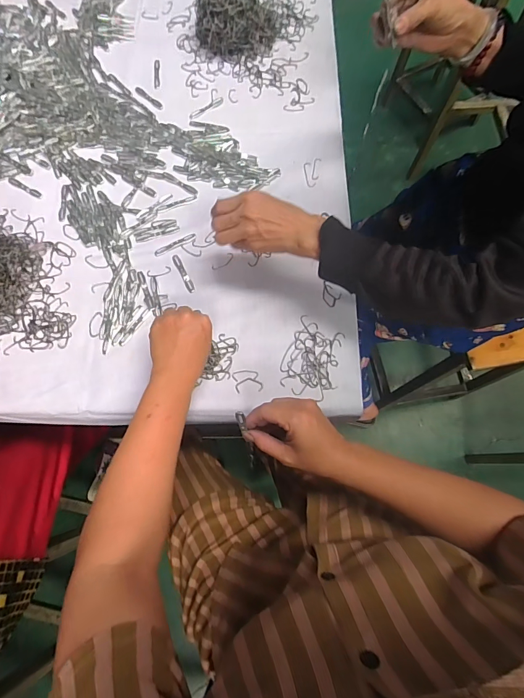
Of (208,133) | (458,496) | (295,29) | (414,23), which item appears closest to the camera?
(458,496)

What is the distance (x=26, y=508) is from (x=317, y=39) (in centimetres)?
99.1

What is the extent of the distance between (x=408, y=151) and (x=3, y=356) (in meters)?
1.650

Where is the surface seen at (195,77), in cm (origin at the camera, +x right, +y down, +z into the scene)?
(-12.4, -50.6, 68.5)

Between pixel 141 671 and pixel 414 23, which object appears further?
pixel 414 23

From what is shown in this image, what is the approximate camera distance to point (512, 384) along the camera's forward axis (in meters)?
1.323

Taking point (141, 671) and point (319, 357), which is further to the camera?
point (319, 357)

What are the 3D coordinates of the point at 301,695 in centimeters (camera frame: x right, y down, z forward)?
(2.5, 22.3, 23.7)

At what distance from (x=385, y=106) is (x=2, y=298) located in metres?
1.736

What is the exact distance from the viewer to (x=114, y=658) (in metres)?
0.252

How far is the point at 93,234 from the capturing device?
1.891ft

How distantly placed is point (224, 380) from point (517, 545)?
0.358m

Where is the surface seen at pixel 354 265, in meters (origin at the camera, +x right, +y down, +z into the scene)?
(0.109, -0.098, 0.432)

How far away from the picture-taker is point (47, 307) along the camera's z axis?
544mm

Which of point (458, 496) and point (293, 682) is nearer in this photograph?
point (293, 682)

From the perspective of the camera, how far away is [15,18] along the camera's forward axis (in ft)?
2.360

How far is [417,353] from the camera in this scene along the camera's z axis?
1.360m

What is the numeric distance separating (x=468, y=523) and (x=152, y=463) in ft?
1.050

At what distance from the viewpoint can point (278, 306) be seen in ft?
1.790

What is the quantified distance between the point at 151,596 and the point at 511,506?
0.354m

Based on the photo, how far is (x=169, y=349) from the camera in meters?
0.438

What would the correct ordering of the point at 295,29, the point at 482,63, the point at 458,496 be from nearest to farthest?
the point at 458,496 → the point at 482,63 → the point at 295,29

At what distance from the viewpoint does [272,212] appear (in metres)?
0.444
